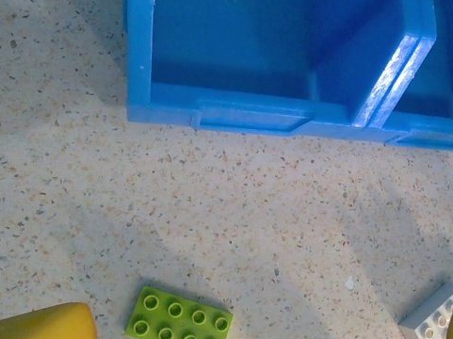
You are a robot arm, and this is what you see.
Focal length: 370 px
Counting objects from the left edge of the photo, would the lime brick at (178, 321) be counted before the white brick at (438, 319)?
Yes

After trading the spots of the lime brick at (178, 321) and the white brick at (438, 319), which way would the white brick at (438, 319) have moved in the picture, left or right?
Left

